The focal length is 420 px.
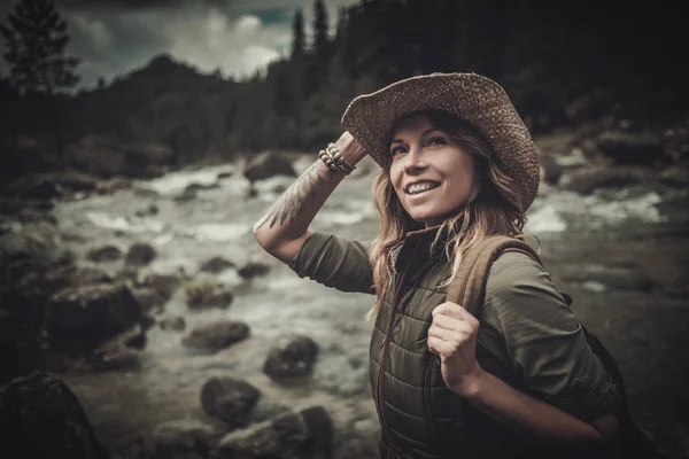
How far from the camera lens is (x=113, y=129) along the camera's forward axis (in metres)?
62.4

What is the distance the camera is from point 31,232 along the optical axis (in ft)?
43.3

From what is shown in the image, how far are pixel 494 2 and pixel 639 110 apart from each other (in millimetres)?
11993

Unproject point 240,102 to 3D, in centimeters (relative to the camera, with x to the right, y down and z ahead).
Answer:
(-1355, -1654, 5431)

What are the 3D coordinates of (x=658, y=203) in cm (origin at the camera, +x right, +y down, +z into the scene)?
(883, -73, 1171)

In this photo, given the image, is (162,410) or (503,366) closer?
(503,366)

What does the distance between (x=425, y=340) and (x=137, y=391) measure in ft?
16.4

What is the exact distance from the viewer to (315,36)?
47.3 metres

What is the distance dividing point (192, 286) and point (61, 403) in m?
4.69

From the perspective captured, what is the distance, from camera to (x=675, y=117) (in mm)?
20266

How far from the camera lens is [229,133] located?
168ft

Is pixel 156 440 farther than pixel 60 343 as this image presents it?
No

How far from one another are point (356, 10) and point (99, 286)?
10.4 meters

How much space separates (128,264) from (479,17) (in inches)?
952

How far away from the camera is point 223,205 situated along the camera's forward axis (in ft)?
58.9

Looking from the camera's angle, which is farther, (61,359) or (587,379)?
(61,359)

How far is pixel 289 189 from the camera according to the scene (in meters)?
2.14

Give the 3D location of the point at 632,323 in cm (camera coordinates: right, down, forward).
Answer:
(395, 128, 572)

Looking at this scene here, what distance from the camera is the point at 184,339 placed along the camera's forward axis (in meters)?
6.43

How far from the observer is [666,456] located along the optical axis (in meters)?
3.46

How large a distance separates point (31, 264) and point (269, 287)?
5.48m

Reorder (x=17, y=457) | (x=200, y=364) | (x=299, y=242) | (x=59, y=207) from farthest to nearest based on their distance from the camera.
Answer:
(x=59, y=207) > (x=200, y=364) > (x=17, y=457) > (x=299, y=242)

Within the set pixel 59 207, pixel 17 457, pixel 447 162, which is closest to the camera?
pixel 447 162
